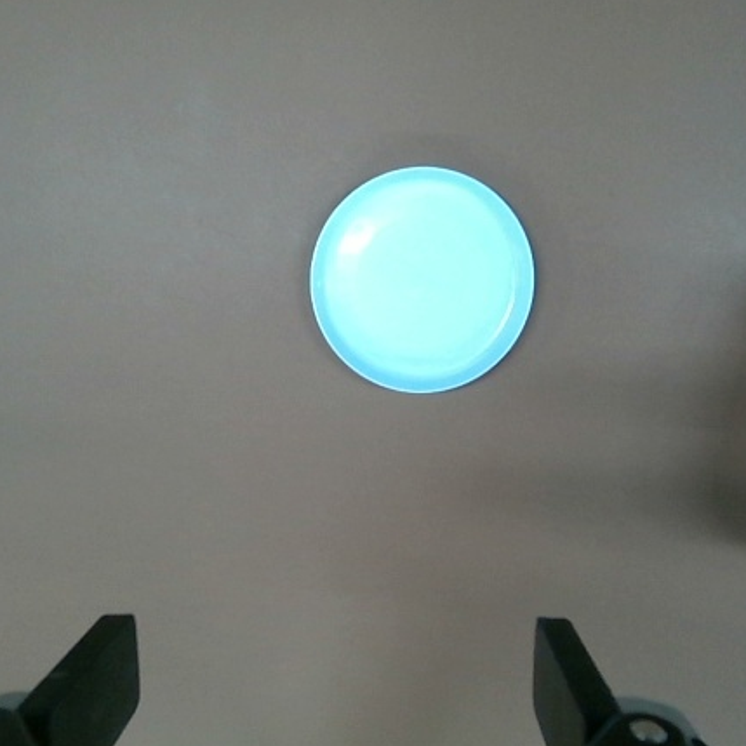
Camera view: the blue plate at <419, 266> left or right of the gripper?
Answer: right
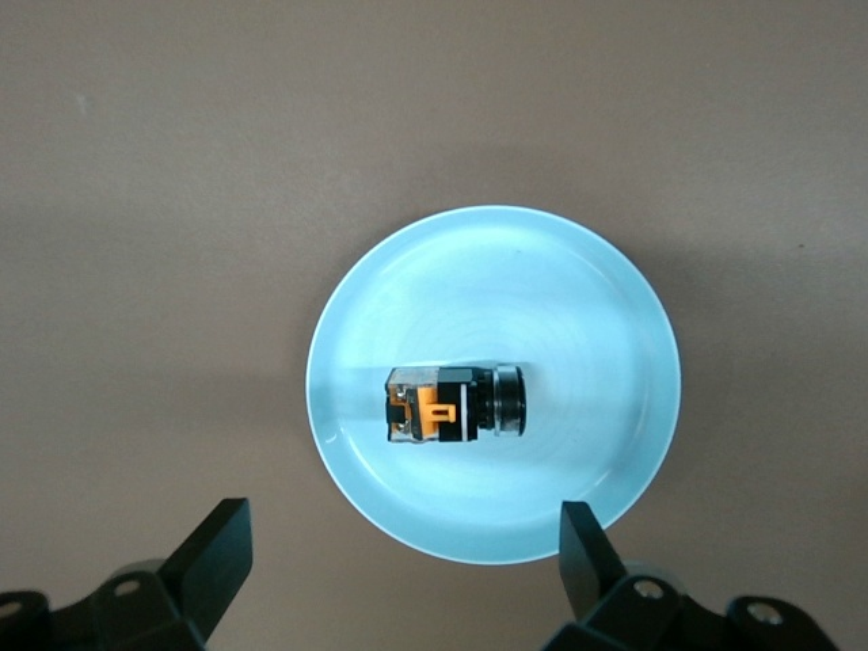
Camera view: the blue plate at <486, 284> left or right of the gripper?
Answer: right
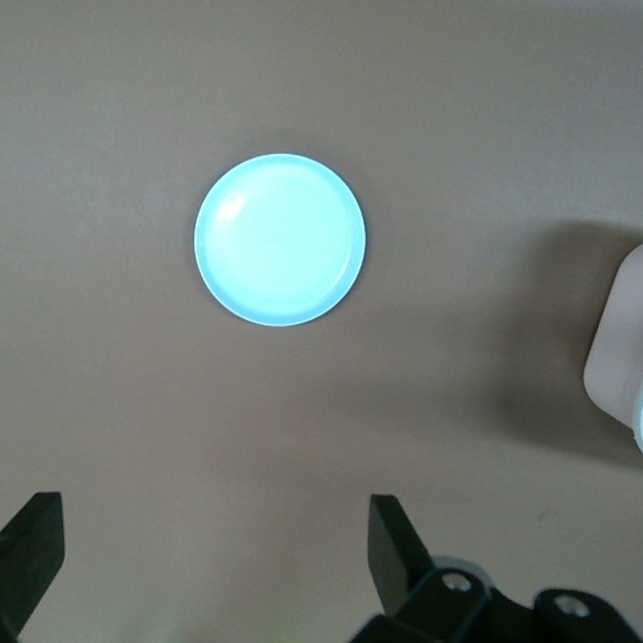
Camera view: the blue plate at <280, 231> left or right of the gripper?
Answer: right
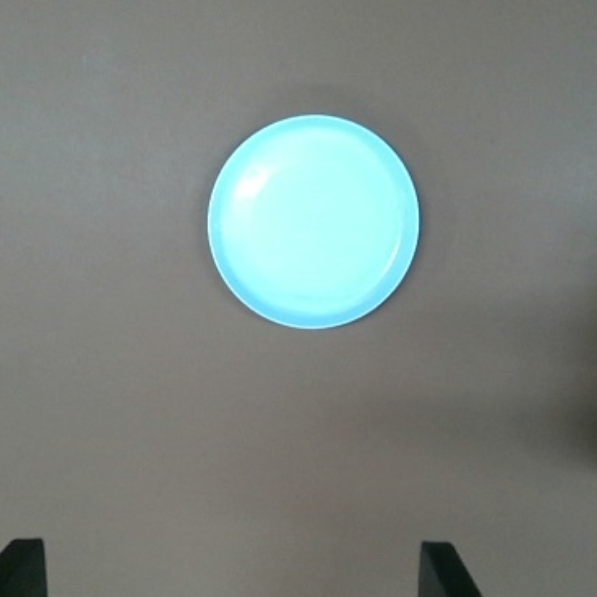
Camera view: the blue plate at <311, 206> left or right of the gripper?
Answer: right
